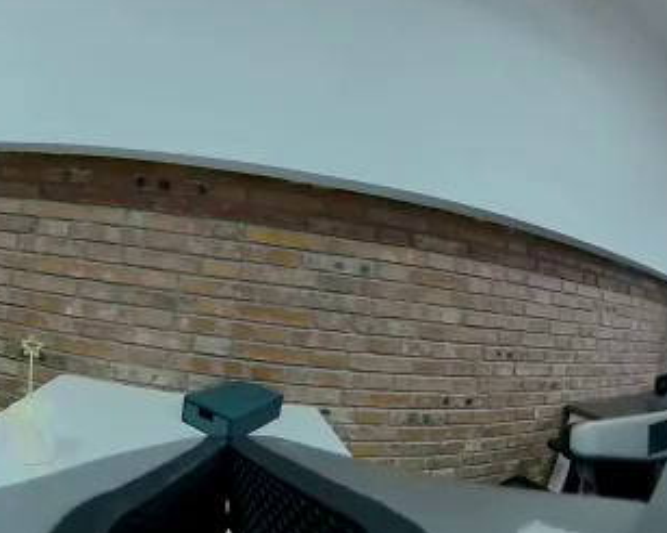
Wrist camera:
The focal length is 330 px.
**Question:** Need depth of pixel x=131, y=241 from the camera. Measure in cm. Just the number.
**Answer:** 81.7

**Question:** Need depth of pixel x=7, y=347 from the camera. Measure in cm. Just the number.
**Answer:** 65.0

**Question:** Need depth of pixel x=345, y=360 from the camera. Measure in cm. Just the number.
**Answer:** 102.7

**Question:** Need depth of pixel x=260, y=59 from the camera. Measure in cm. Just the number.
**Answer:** 82.7

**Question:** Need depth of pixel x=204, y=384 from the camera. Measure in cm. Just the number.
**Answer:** 87.2

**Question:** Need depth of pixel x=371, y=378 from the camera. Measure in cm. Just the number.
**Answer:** 105.7

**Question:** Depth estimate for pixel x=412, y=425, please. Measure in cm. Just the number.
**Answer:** 110.9

